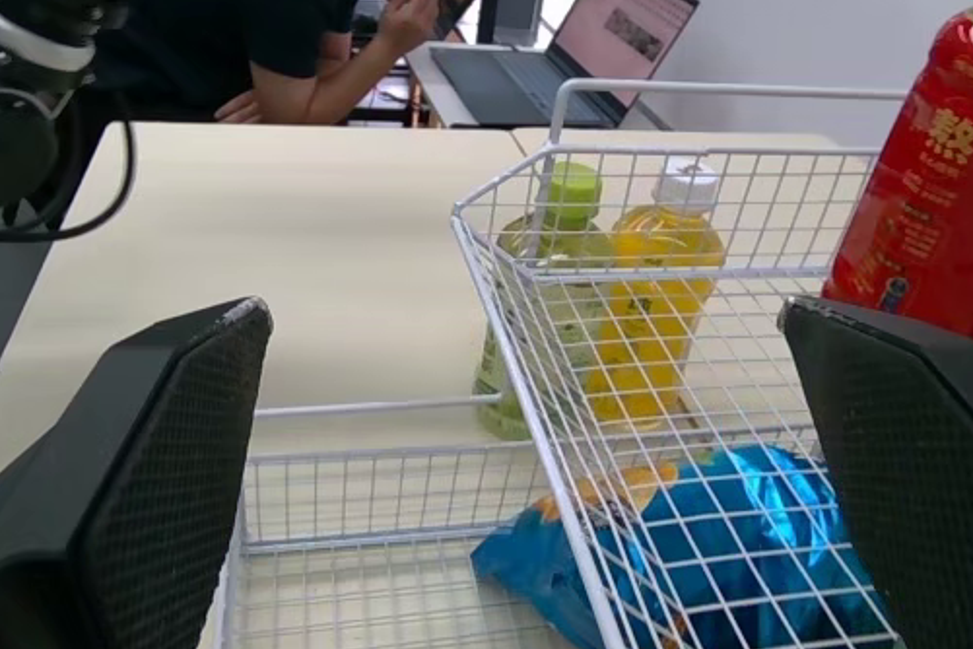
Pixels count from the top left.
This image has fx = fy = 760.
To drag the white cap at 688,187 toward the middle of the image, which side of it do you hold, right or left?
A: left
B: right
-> A
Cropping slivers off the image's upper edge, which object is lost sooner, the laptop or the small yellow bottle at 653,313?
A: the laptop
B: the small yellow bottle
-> A
